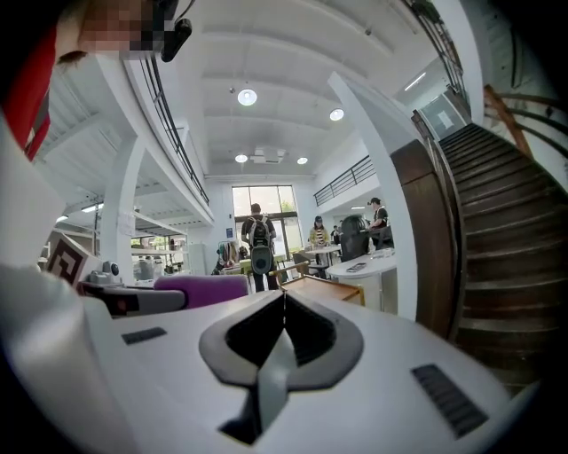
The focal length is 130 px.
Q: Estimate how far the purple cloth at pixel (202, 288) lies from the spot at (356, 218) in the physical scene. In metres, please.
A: ~1.16 m
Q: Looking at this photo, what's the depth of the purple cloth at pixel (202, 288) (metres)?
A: ~0.14 m
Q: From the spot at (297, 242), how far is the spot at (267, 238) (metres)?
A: ~4.13 m
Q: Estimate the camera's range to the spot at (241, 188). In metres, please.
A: ~5.74 m
